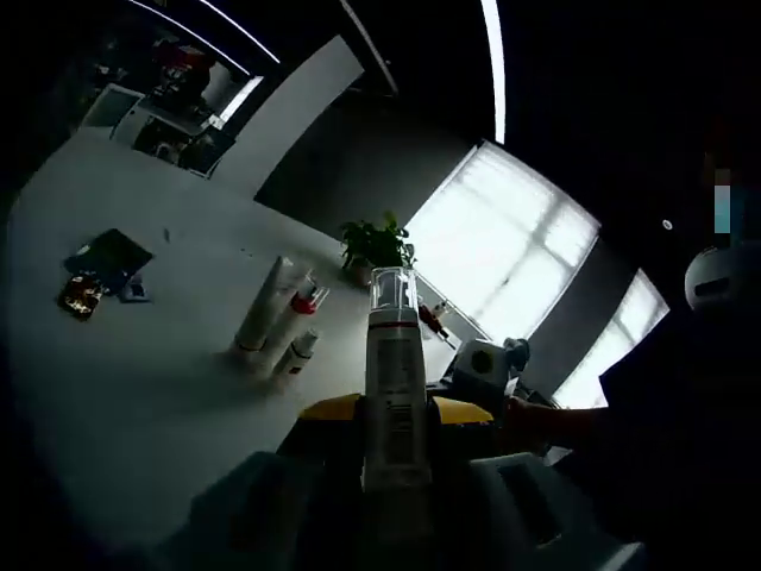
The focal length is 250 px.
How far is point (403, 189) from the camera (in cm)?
276.2
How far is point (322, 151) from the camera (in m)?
3.187
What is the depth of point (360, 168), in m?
2.975
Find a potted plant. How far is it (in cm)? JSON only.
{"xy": [373, 246], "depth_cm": 113.1}
